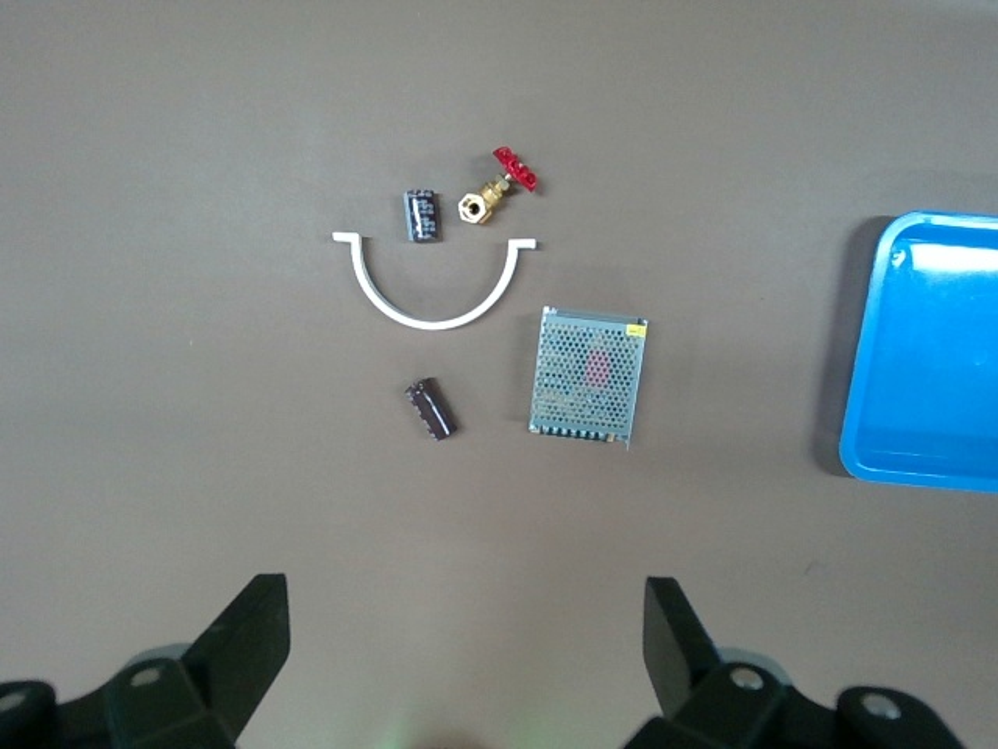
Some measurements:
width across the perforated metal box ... 9.9 centimeters.
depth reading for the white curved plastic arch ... 58.7 centimeters.
